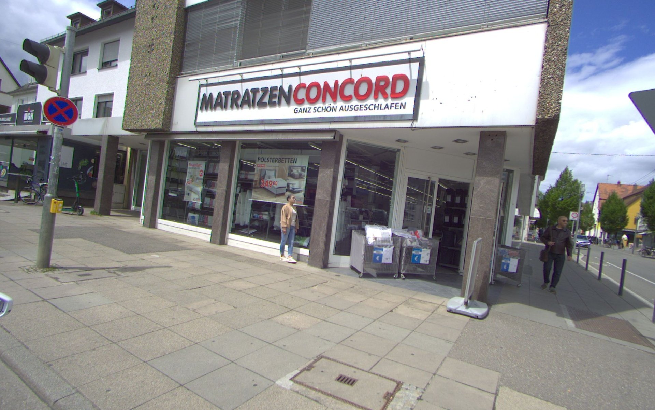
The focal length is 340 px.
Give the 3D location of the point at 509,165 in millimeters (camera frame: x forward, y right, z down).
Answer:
(8326, 4474, -1167)

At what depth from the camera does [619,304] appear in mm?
7498

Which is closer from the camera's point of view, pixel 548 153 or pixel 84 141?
pixel 548 153

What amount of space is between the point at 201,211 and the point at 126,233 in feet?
7.48

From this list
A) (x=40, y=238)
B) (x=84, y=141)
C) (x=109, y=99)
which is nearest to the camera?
(x=40, y=238)

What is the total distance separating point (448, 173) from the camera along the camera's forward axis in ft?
26.8

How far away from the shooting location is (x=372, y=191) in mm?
21839

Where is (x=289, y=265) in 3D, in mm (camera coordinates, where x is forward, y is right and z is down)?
(7330, -862, 1076)

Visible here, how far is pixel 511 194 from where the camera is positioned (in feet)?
28.3

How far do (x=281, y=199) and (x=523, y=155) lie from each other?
5559mm

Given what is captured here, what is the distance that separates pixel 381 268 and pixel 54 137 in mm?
14343

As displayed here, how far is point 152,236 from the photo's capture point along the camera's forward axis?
9.10 meters

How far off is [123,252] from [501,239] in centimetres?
896

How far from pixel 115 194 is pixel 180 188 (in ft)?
19.1

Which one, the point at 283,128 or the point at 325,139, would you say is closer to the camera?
the point at 325,139

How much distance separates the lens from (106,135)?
1232 cm

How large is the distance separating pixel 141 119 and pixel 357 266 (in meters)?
8.03

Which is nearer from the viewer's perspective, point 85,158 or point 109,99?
point 85,158

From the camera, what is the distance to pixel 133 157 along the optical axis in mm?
15976

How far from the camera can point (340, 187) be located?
755 cm

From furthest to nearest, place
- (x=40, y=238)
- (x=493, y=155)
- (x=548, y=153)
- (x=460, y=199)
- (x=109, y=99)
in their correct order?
(x=109, y=99) > (x=460, y=199) > (x=40, y=238) > (x=548, y=153) > (x=493, y=155)

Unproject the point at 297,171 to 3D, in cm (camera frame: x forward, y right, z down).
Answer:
(821, -76, -100)

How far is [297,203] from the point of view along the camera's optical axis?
320 inches
